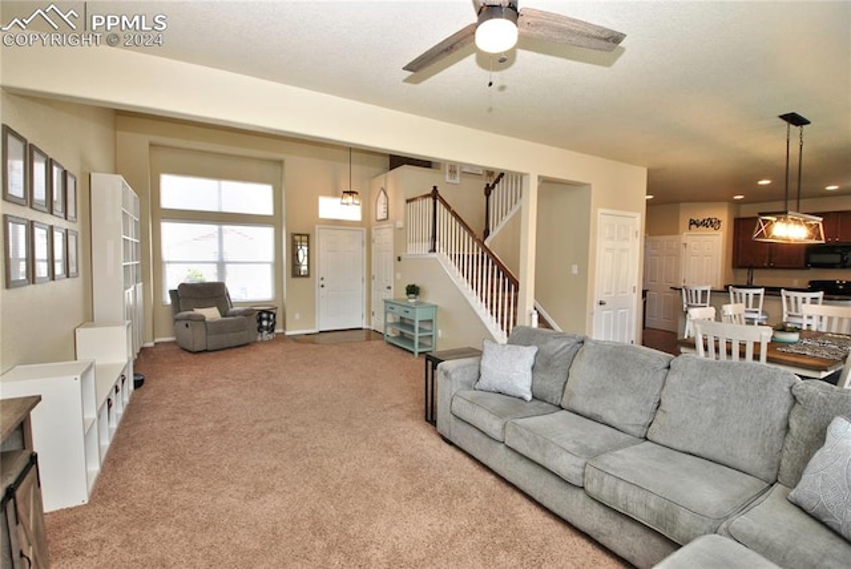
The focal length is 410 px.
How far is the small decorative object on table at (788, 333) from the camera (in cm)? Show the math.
Edge pixels: (772, 333), (800, 333)
True size ≈ 22.0 cm
Size in the image = 800 - 772 = 28 px
Distance from the camera = focal length × true size / size in the image = 410 × 22.0 / 28 = 322.1 cm
